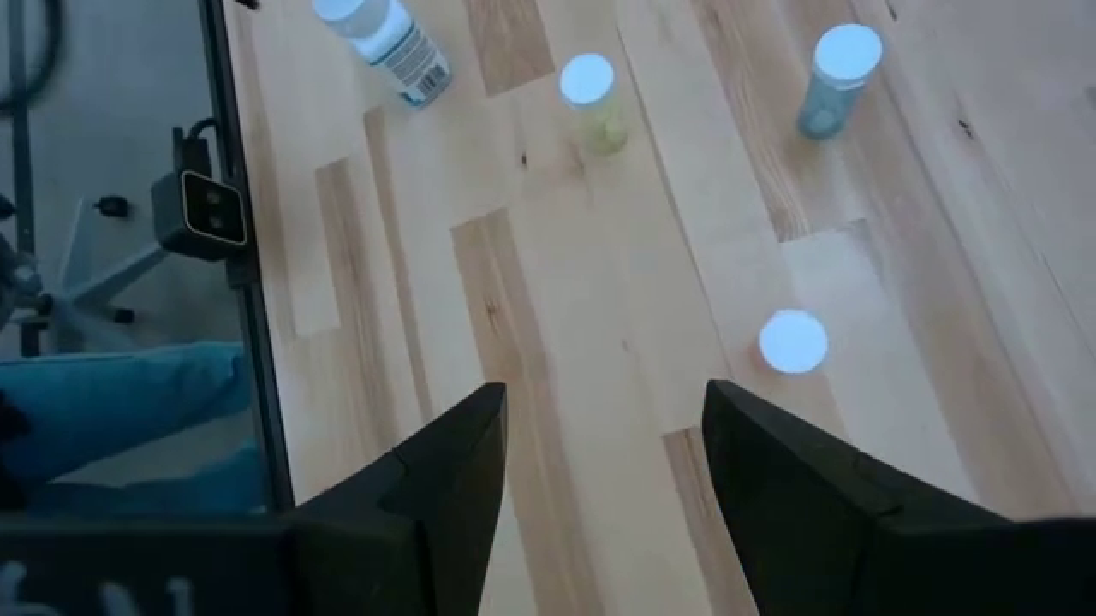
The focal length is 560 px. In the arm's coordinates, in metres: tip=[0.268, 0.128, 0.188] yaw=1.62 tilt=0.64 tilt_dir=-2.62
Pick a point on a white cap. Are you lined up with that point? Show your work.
White cap: at (793, 341)
Going straight down, the gripper lands at: (696, 418)
Gap right in the image ≈ 0.045 m
Gap up in the image ≈ 0.030 m
Image right, in the arm's axes = (cos(yaw), sin(yaw)) = (cos(1.62), sin(1.62)) = (-0.049, 0.999)
Image up, in the arm's axes = (-sin(yaw), cos(yaw)) = (-0.999, -0.049)
Move = gap right × image right + gap up × image up = 0.045 × (-0.049, 0.999) + 0.030 × (-0.999, -0.049) = (-0.032, 0.043) m
New position = tip + move = (0.268, 0.128) + (-0.032, 0.043) = (0.236, 0.171) m
Length of the move = √((-0.032)² + 0.043²) = 0.054 m
Lined up (within 0.02 m)? 0.054 ≥ 0.02, so no
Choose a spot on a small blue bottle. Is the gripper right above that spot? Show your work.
Small blue bottle: at (850, 43)
Going straight down, the gripper lands at: (696, 418)
Gap right in the image ≈ 0.077 m
Gap up in the image ≈ 0.158 m
Image right, in the arm's axes = (cos(yaw), sin(yaw)) = (cos(1.62), sin(1.62)) = (-0.049, 0.999)
Image up, in the arm's axes = (-sin(yaw), cos(yaw)) = (-0.999, -0.049)
Move = gap right × image right + gap up × image up = 0.077 × (-0.049, 0.999) + 0.158 × (-0.999, -0.049) = (-0.162, 0.069) m
New position = tip + move = (0.268, 0.128) + (-0.162, 0.069) = (0.106, 0.197) m
Length of the move = √((-0.162)² + 0.069²) = 0.176 m
Lined up (within 0.02 m)? 0.176 ≥ 0.02, so no
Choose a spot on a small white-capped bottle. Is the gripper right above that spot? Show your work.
Small white-capped bottle: at (588, 79)
Going straight down, the gripper lands at: (696, 418)
Gap right in the image ≈ -0.039 m
Gap up in the image ≈ 0.160 m
Image right, in the arm's axes = (cos(yaw), sin(yaw)) = (cos(1.62), sin(1.62)) = (-0.049, 0.999)
Image up, in the arm's axes = (-sin(yaw), cos(yaw)) = (-0.999, -0.049)
Move = gap right × image right + gap up × image up = -0.039 × (-0.049, 0.999) + 0.160 × (-0.999, -0.049) = (-0.158, -0.047) m
New position = tip + move = (0.268, 0.128) + (-0.158, -0.047) = (0.110, 0.081) m
Length of the move = √((-0.158)² + (-0.047)²) = 0.165 m
Lined up (within 0.02 m)? 0.165 ≥ 0.02, so no
